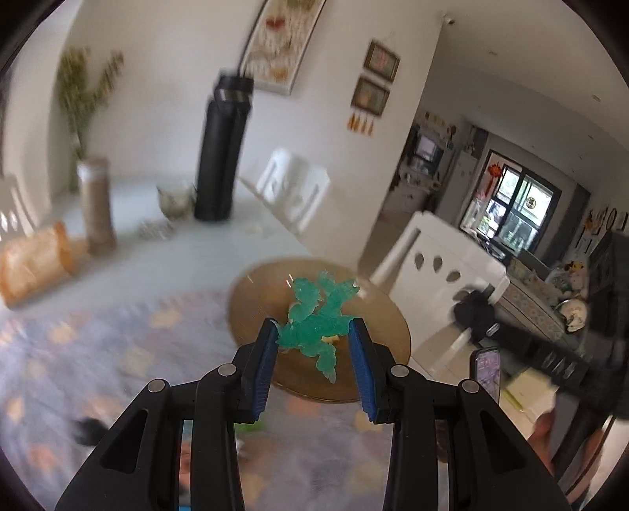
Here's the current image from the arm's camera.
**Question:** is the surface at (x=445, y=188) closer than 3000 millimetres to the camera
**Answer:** No.

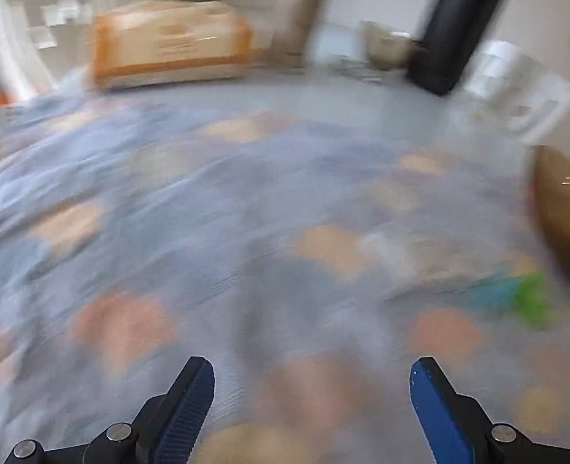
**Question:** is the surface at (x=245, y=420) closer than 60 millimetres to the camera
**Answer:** No.

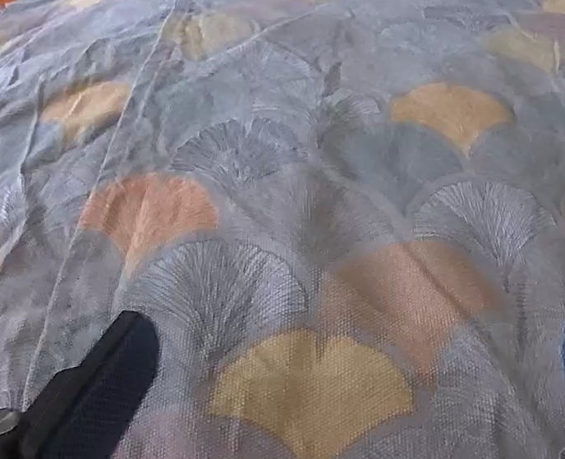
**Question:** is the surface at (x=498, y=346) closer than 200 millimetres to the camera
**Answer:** Yes.

